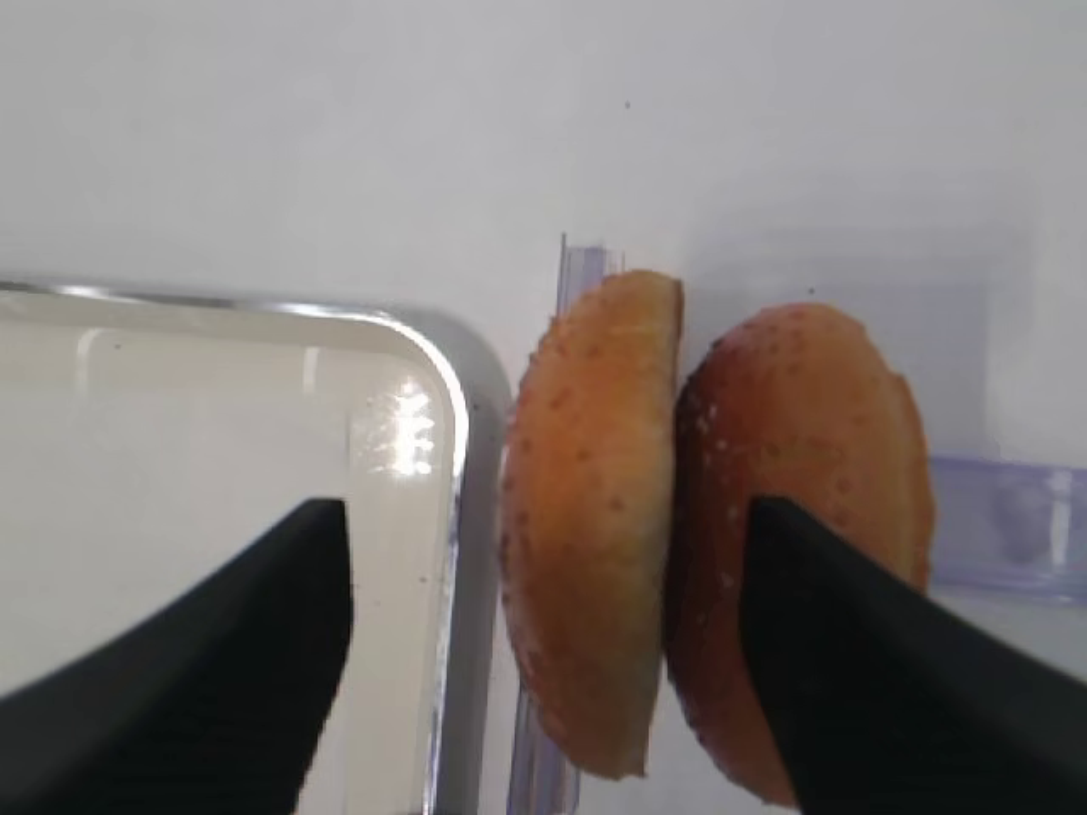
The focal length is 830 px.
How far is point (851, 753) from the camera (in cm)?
8.5
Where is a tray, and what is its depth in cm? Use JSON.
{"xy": [172, 423], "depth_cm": 23.4}
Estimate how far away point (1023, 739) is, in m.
0.061
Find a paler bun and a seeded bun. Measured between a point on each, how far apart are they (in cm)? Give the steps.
Paler bun: at (586, 474), depth ≈ 11.9 cm
Seeded bun: at (794, 411), depth ≈ 13.7 cm
Gap across the image ≈ 3.6 cm
Depth gap = 13.7 - 11.9 = 1.8 cm
Distance = √(gap across the image² + depth gap²) = √(3.6² + 1.8²) = 4.0 cm
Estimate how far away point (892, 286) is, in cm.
21.7
